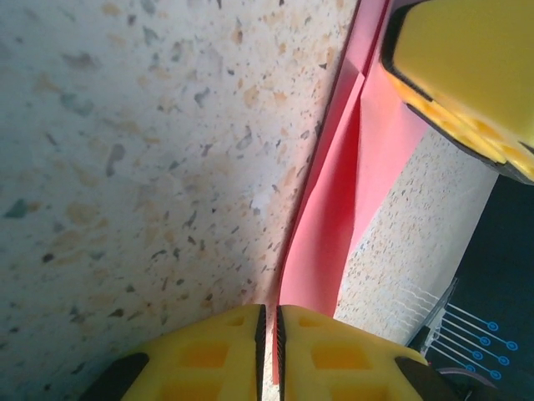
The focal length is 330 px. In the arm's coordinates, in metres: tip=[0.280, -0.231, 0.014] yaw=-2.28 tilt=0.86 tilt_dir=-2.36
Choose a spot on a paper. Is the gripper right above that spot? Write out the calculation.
Paper: at (370, 138)
Where the gripper would land: (255, 308)
Error right in the picture ≈ 0.053 m
Error up in the picture ≈ 0.039 m
Picture right, in the arm's axes = (cos(yaw), sin(yaw)) = (cos(-2.28), sin(-2.28)) = (-0.651, -0.759)
Picture up, in the arm's axes = (-sin(yaw), cos(yaw)) = (0.759, -0.651)
Move = error right · picture right + error up · picture up = 0.053 · (-0.651, -0.759) + 0.039 · (0.759, -0.651) = (-0.005, -0.066) m
New position = tip + move = (0.280, -0.231) + (-0.005, -0.066) = (0.275, -0.297) m
Distance to move = √((-0.005)² + (-0.066)²) = 0.066 m
Lined up (within 0.02 m)? 0.066 ≥ 0.02, so no
